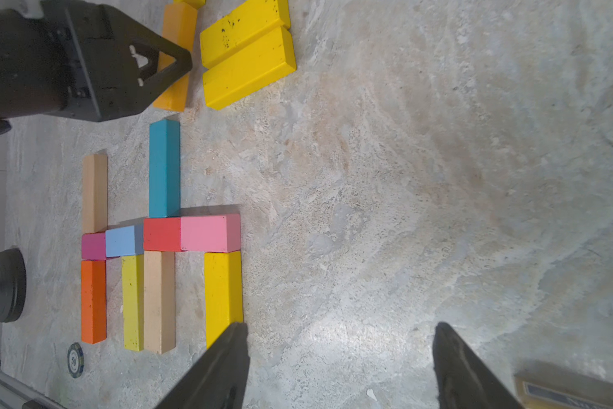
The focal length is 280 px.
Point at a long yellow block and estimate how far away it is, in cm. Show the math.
Location: (223, 265)
Edges: (205, 299), (242, 298)
Span in pixels = √((242 − 205)² + (299 − 298)²) = 37 px
True span ≈ 3.1 cm
Distance = focal length × true span / span in pixels = 280 × 3.1 / 37 = 23.5 cm
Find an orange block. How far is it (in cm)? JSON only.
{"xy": [179, 12], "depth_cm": 26.5}
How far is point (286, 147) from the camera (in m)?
0.220
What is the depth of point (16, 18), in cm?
17.1
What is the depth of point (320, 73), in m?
0.208
